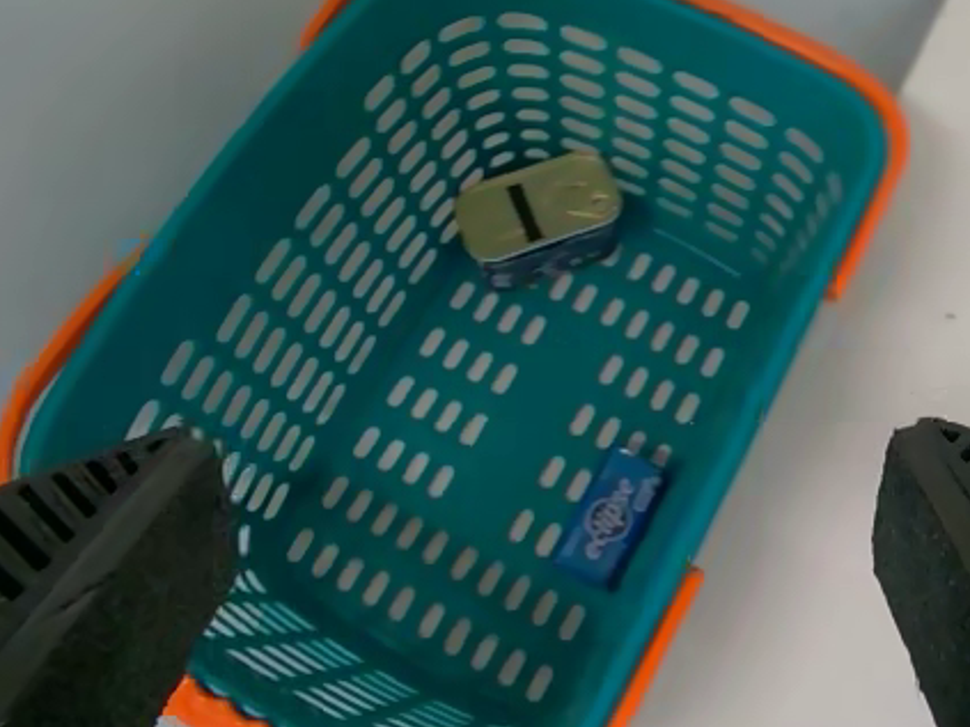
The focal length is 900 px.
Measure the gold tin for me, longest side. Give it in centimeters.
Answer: around 10.3 cm
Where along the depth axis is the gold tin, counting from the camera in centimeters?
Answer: Somewhere near 55.6 cm.
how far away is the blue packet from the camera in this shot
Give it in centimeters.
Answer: It's about 51.4 cm away.
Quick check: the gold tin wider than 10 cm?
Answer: no
